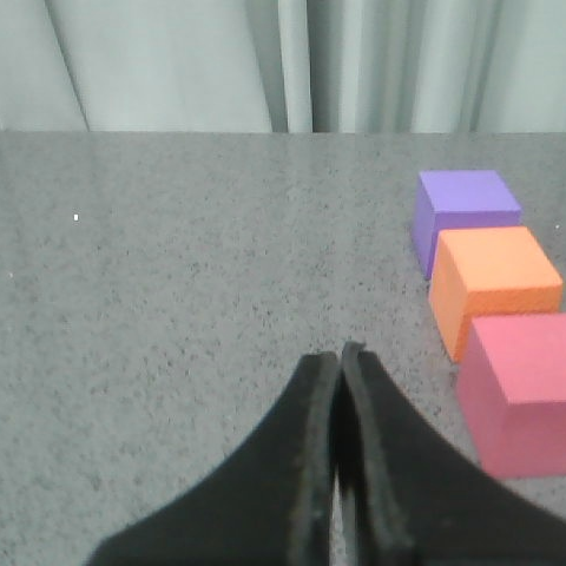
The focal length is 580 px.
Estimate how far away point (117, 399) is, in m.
0.33
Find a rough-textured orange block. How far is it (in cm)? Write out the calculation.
Pixel: (489, 270)
Opposite edges: (431, 304), (541, 250)
Span in the image = sqrt((541 - 431)^2 + (304 - 250)^2) = 123 px
Actual span ≈ 7.8 cm
Depth = focal length * actual span / span in the image = 580 * 7.8 / 123 = 36.8 cm
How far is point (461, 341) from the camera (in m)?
0.35
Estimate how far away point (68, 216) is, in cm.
48.9
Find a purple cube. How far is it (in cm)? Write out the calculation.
Pixel: (455, 199)
Opposite edges: (413, 232), (502, 178)
Span in the image = sqrt((502 - 413)^2 + (232 - 178)^2) = 104 px
Actual span ≈ 7.7 cm
Depth = focal length * actual span / span in the image = 580 * 7.7 / 104 = 42.9 cm
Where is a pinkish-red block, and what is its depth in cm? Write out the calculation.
Pixel: (544, 397)
Opposite edges: (541, 315), (548, 474)
Span in the image = sqrt((548 - 541)^2 + (474 - 315)^2) = 159 px
Actual span ≈ 7.9 cm
Depth = focal length * actual span / span in the image = 580 * 7.9 / 159 = 28.8 cm
